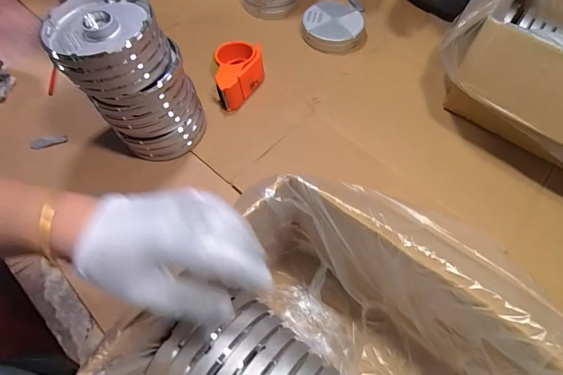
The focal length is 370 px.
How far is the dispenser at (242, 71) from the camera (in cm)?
70.6
